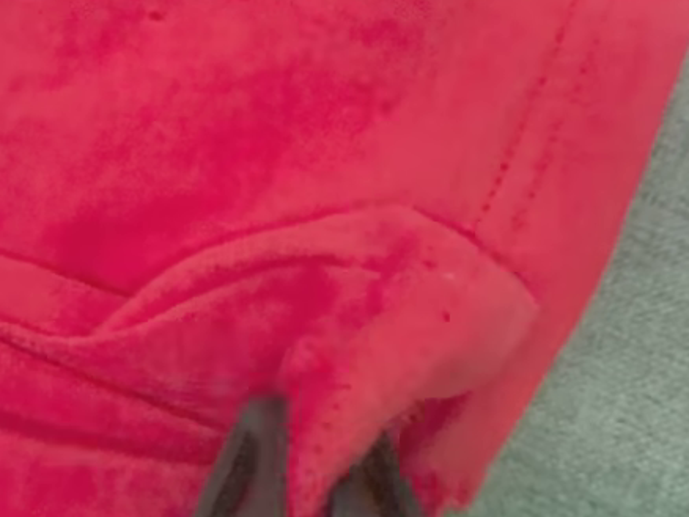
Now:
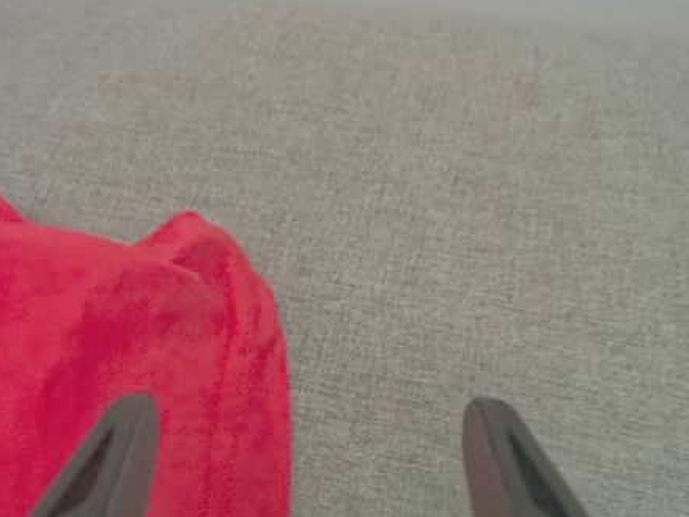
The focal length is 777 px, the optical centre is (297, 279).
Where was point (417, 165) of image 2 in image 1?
out of view
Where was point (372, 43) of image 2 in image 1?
out of view
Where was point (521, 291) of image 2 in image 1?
out of view
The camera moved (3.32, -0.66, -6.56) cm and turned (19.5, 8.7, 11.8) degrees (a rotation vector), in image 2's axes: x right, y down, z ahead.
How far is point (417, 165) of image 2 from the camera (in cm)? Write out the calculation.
Match in image 1: out of view, so can't triangulate
Depth ≈ 23.2 cm
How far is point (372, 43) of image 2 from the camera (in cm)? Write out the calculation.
Match in image 1: out of view, so can't triangulate
Depth ≈ 27.2 cm
